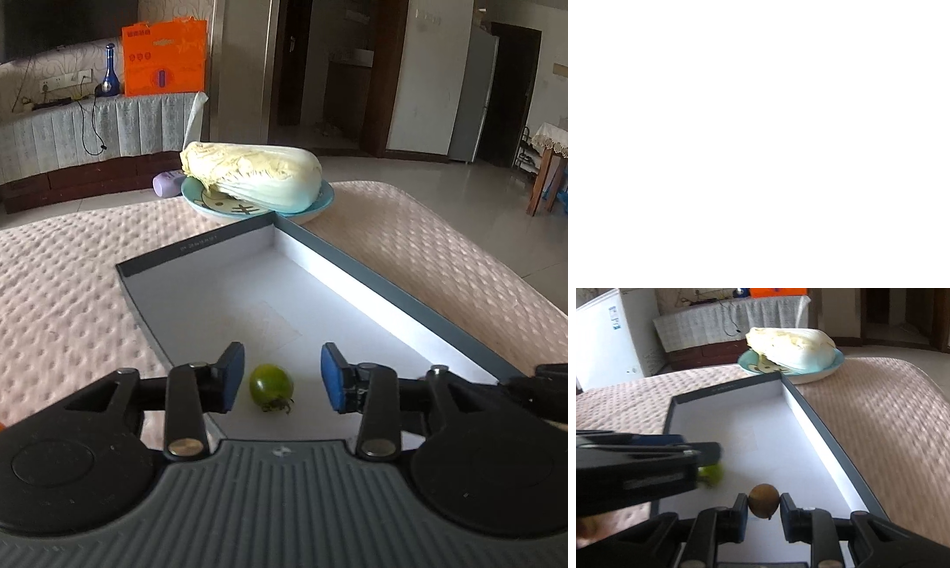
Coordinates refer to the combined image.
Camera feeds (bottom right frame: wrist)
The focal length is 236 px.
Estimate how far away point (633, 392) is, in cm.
48.6
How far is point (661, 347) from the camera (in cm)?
187.1
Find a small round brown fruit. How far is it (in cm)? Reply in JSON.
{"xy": [763, 504], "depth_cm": 13.2}
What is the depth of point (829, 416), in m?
0.31
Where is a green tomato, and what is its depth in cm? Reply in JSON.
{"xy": [713, 476], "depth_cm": 23.8}
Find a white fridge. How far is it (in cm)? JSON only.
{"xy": [600, 339], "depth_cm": 144.8}
